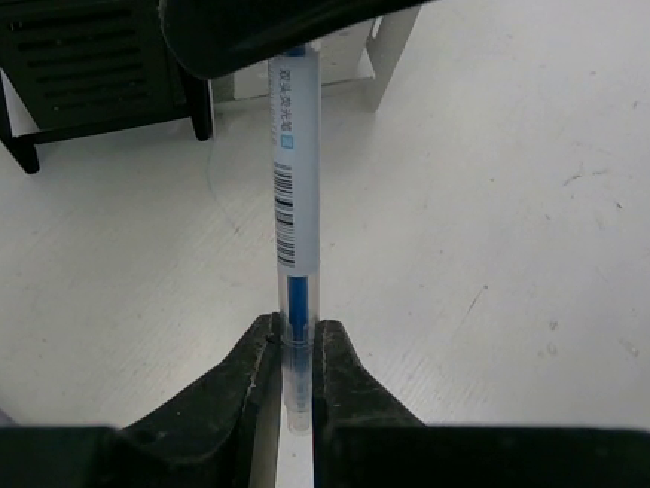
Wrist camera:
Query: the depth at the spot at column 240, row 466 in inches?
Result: The depth is 2.8 inches.
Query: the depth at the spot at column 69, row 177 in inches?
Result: The depth is 13.4 inches.
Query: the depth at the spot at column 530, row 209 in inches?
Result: The depth is 15.0 inches.
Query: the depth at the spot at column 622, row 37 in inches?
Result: The depth is 17.2 inches.
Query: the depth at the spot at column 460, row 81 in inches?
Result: The depth is 15.9 inches.
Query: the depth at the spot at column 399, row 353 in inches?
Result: The depth is 13.4 inches.
